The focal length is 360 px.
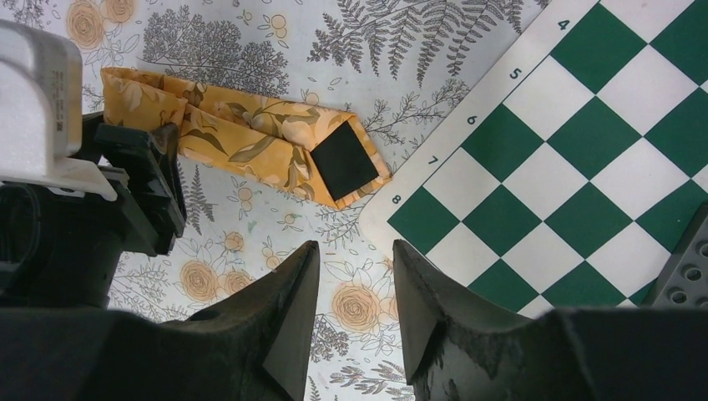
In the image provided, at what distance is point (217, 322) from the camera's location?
0.068 m

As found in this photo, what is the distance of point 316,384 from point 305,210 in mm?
157

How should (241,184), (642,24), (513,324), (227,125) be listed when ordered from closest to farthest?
(513,324)
(642,24)
(227,125)
(241,184)

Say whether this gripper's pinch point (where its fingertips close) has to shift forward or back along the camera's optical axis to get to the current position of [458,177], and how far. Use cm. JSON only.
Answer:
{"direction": "forward", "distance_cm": 9.8}

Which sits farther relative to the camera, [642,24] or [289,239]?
[289,239]

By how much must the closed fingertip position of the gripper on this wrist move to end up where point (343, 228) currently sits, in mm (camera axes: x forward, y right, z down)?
(129, -10, 0)

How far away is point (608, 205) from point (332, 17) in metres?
0.220

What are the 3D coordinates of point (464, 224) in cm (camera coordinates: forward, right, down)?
(25.3, 7.5, 1.4)

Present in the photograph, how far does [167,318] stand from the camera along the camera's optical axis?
1.134ft

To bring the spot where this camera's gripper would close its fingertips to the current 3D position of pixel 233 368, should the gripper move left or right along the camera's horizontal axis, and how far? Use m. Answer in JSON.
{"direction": "left", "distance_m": 0.017}

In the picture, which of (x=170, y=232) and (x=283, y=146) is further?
(x=283, y=146)

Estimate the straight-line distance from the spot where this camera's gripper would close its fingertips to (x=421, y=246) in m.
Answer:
0.125

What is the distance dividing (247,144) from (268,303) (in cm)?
21.1

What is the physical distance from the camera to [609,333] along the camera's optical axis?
0.104 ft

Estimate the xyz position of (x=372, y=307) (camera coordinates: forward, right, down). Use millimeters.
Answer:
(286, 12, 82)

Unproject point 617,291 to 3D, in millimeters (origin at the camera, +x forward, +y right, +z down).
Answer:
(236, 171, 58)

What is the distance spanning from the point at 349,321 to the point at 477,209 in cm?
13.6

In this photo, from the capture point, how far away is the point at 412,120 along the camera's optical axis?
0.817 feet

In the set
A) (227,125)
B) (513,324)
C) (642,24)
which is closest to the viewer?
(513,324)

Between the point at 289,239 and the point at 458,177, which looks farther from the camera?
the point at 289,239

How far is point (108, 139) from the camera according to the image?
0.515 feet

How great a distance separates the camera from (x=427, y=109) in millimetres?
245

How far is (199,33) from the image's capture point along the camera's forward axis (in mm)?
276

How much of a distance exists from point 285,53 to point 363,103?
0.069 meters

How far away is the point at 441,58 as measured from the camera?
23.6cm

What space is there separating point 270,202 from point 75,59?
17.6 cm

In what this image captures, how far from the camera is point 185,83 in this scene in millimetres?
285
